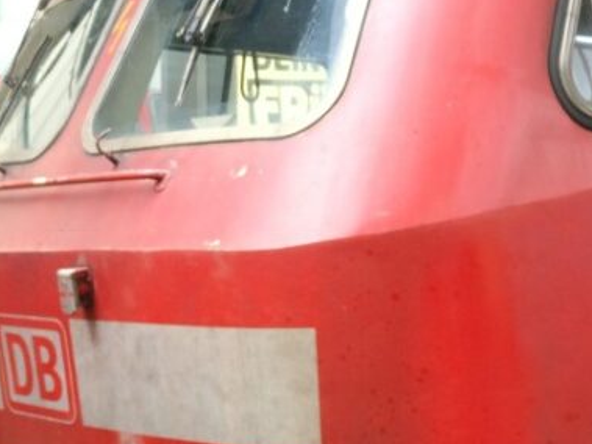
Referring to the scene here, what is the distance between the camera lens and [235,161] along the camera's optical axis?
9.90 ft

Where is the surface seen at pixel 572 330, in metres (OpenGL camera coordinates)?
(0.57, -0.22, -2.76)

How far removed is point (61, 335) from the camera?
3343 millimetres

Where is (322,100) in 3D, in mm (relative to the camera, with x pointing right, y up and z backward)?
(57, 259, -2926)

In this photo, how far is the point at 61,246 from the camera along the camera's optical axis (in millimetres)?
3309

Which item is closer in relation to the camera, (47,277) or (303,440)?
(303,440)

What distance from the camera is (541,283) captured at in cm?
271

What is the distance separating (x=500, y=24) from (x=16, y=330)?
150 centimetres

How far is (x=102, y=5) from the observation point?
12.7 feet

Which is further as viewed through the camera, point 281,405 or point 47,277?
point 47,277

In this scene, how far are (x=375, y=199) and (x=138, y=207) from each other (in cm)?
71

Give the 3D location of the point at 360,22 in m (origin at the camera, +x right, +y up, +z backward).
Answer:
(0.14, 0.43, -2.96)

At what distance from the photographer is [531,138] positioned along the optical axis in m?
2.77

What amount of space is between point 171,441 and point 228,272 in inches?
18.5

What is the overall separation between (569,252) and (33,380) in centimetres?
146

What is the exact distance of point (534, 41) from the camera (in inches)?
113

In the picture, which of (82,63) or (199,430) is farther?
(82,63)

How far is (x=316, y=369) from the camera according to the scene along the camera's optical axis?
2.76 meters

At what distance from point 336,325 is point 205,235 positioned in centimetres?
40

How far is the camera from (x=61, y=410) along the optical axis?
11.1 ft

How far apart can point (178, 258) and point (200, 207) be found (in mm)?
131
